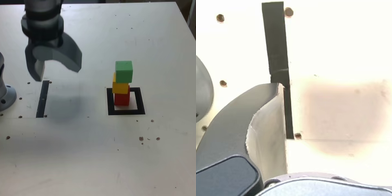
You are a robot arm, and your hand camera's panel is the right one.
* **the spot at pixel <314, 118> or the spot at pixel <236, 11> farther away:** spot at pixel <314, 118>
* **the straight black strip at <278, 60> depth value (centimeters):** 21.7
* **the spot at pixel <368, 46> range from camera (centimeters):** 20.5
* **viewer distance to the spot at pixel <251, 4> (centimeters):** 19.5
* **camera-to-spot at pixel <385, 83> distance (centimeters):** 22.0
